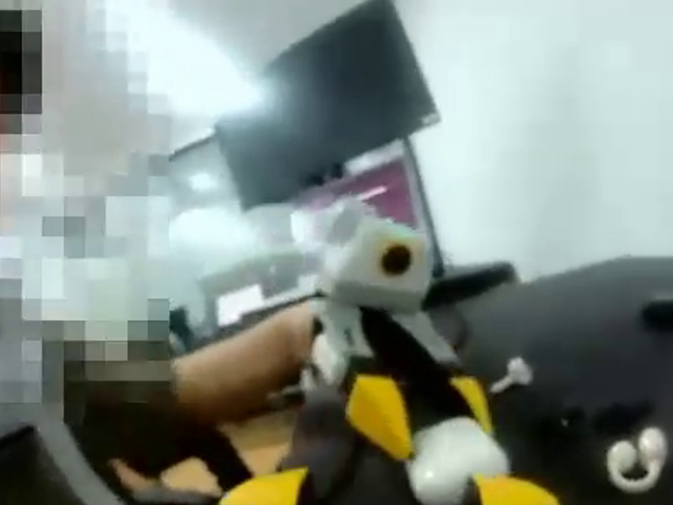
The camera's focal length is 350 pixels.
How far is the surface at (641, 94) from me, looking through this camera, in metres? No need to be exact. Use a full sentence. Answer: Relative to the camera, the surface at (641, 94) sits at a depth of 0.45 m.
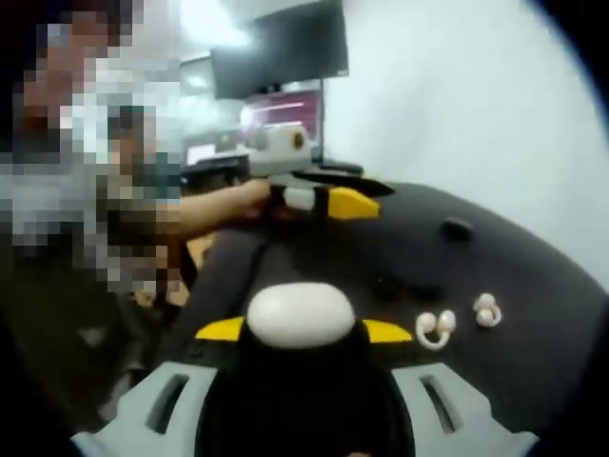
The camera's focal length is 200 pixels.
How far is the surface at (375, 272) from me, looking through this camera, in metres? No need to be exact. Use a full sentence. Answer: Relative to the camera, the surface at (375, 272) sits at a depth of 0.18 m.
